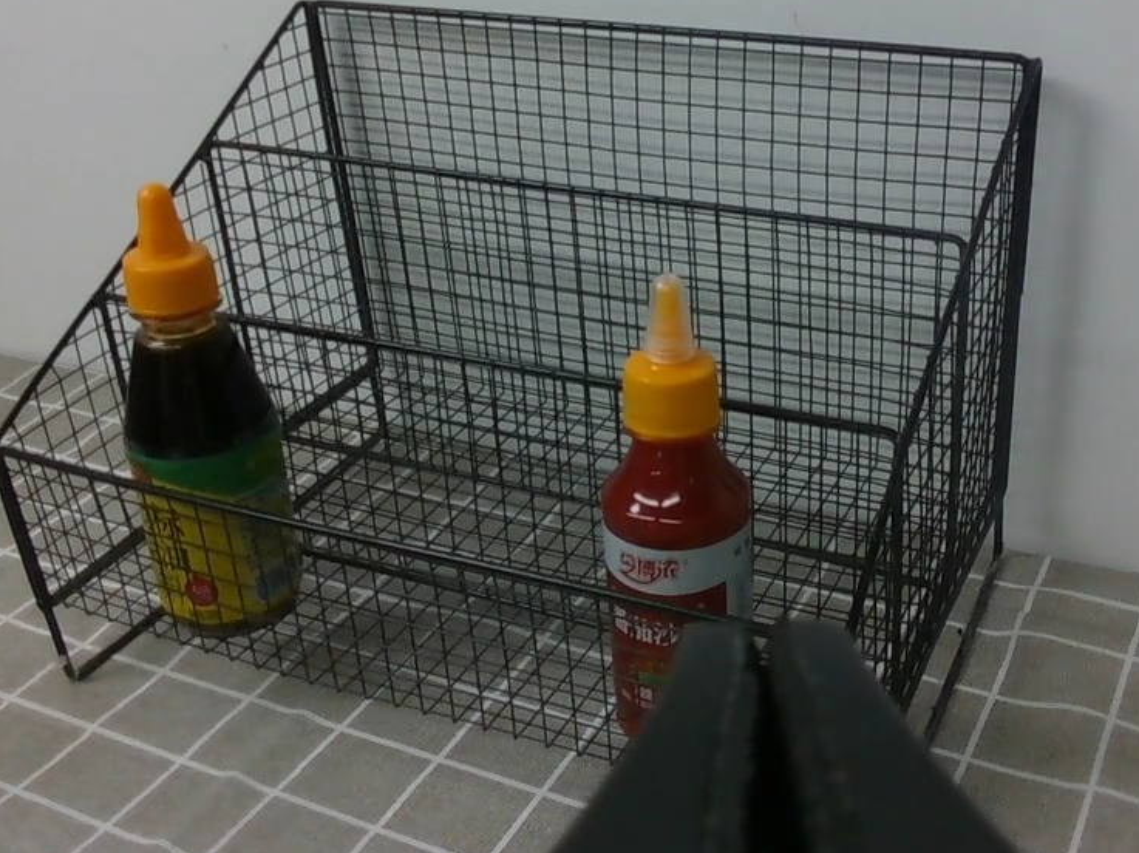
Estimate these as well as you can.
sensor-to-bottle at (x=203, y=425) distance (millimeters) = 532
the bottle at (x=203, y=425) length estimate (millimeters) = 181
